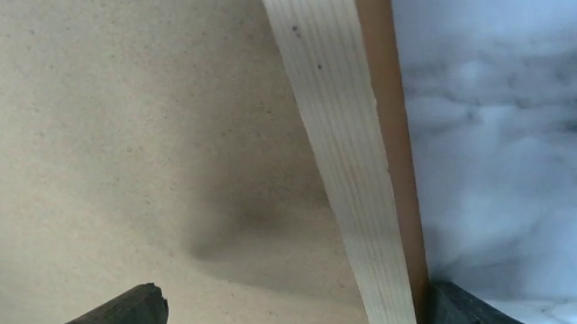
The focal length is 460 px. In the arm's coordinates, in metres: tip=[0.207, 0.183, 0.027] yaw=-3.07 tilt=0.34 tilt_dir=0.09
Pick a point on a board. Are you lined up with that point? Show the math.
Board: pixel (112, 125)
Where the gripper would land: (306, 262)
Error right in the picture ~ -0.059 m
Error up in the picture ~ 0.045 m
Picture right, in the arm's axes = (cos(yaw), sin(yaw)) = (cos(-3.07), sin(-3.07)) = (-0.997, -0.072)
Picture up, in the arm's axes = (-sin(yaw), cos(yaw)) = (0.072, -0.997)
Move = error right * picture right + error up * picture up = -0.059 * (-0.997, -0.072) + 0.045 * (0.072, -0.997) = (0.062, -0.041) m
Target = tip + move = (0.207, 0.183) + (0.062, -0.041) = (0.269, 0.142) m
Length of the move = sqrt(0.062**2 + (-0.041)**2) = 0.074 m
Lined up (within 0.02 m)? 0.074 >= 0.02, so no
